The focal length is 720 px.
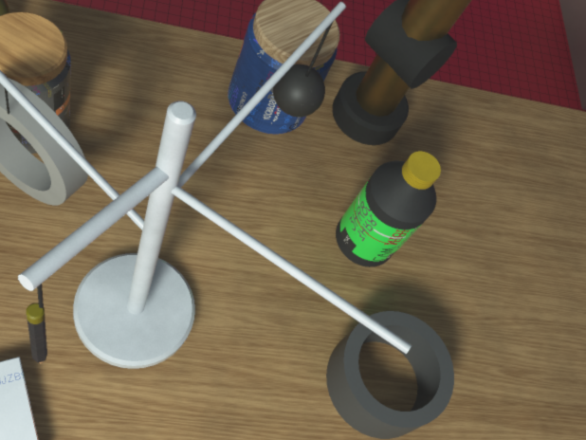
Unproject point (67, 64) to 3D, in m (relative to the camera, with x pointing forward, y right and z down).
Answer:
(0.606, -0.190, -0.131)

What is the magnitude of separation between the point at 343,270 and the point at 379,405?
150mm

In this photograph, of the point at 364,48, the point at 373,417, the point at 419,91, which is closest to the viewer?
the point at 373,417

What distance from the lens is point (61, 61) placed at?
586mm

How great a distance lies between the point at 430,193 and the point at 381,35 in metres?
0.163

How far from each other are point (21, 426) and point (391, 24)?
46.7cm

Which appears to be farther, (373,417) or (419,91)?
(419,91)

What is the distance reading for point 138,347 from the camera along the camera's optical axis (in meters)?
0.599

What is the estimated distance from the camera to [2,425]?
53.8 centimetres

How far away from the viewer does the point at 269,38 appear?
649 millimetres

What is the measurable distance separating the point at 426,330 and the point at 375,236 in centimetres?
9.6

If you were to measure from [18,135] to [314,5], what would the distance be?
298mm

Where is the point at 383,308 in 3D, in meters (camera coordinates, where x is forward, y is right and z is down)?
(0.695, 0.088, 0.086)

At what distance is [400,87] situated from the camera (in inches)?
28.28

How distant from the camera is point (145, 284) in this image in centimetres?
55.4

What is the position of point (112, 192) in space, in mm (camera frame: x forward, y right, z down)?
(486, -122, -19)

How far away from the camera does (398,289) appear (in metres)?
0.709

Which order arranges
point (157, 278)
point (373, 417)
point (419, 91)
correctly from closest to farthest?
point (373, 417)
point (157, 278)
point (419, 91)

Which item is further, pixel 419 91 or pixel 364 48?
pixel 364 48

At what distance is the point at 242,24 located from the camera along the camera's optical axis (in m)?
1.719

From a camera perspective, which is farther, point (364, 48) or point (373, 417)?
point (364, 48)

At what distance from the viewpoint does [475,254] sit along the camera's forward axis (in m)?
0.754

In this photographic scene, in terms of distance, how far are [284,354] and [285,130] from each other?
0.237m
